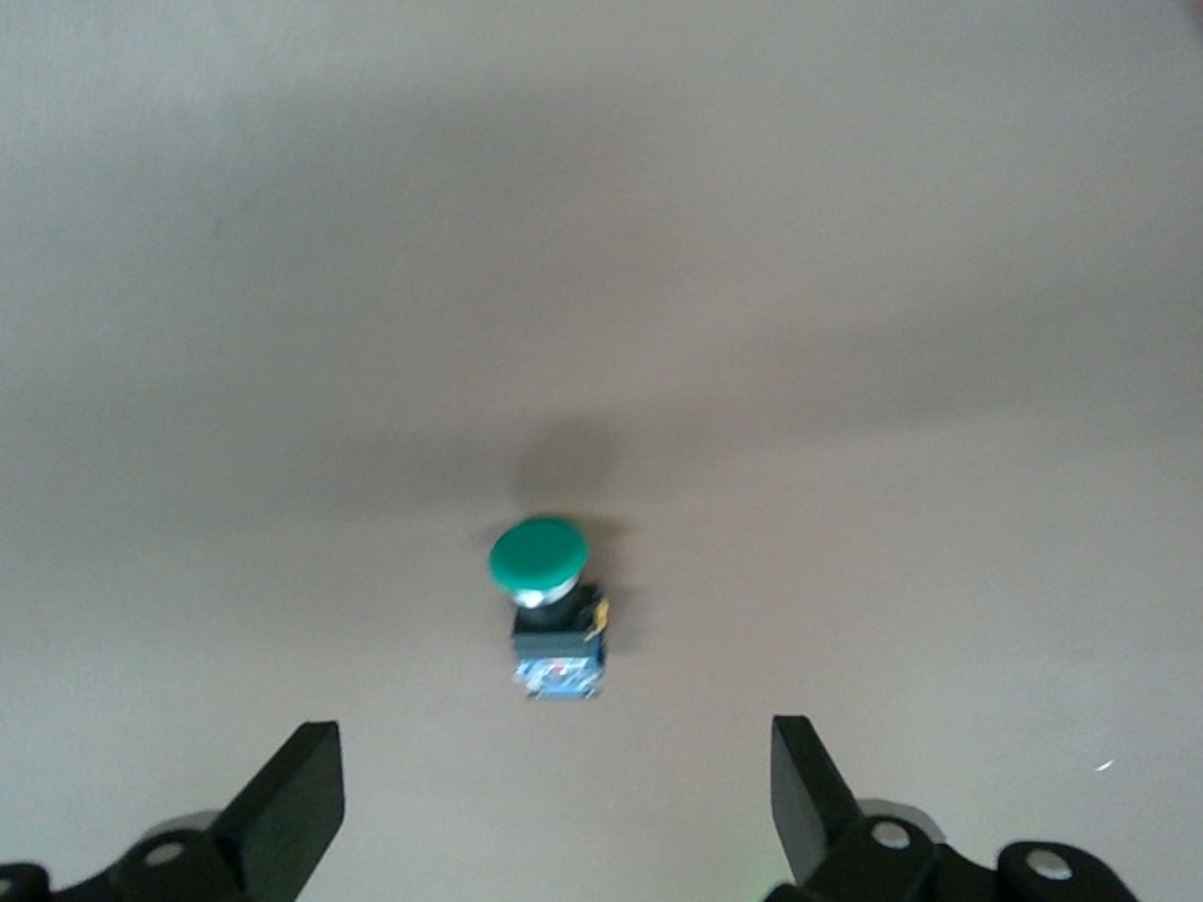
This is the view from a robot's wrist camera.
Check whether the green button at (540, 553) measures more than 0.02 m from side to side. Write 1 for yes and 0 for no.
1
Distance of the green button at (540, 553) from the lens, in meters?
0.282 m
